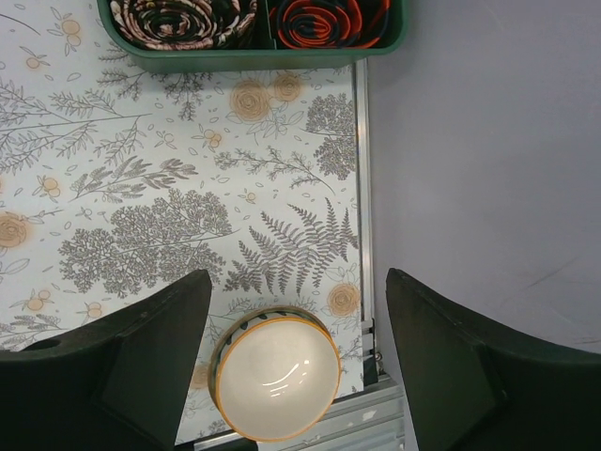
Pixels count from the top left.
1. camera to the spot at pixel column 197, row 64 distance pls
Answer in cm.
~29.5 centimetres
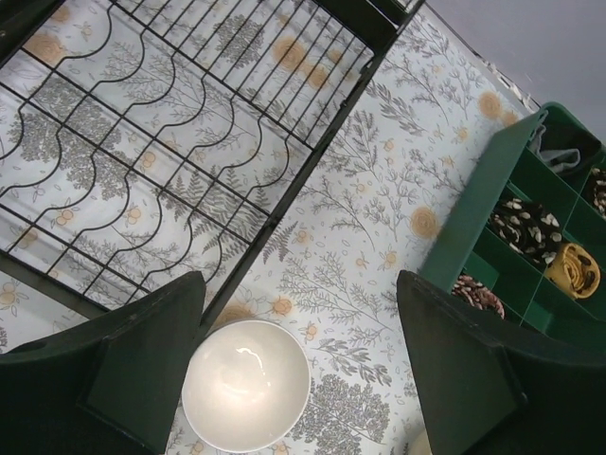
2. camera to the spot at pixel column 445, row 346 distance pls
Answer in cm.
~9.9 centimetres
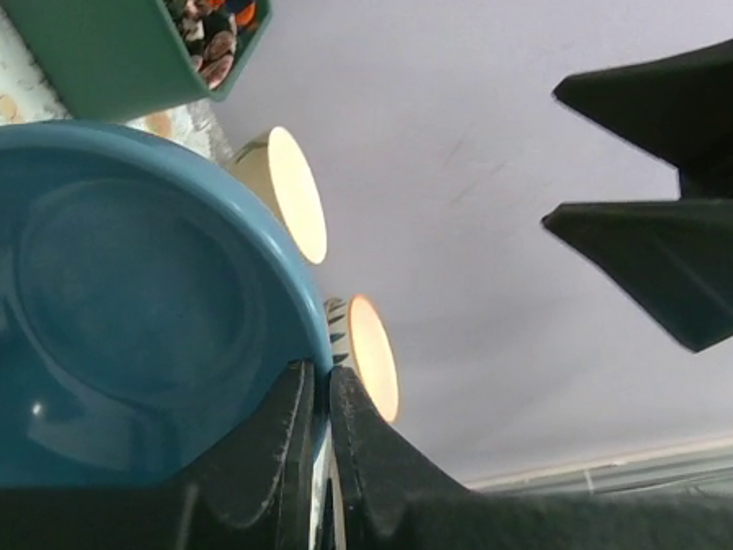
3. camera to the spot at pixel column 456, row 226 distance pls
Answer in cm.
~67.0 centimetres
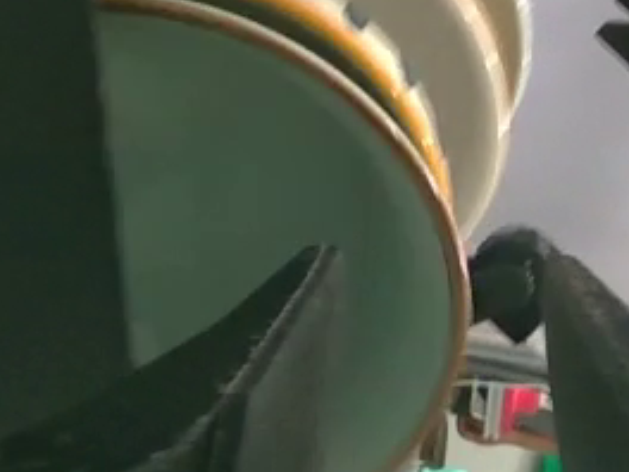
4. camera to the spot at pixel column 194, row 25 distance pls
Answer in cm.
~15.8 centimetres
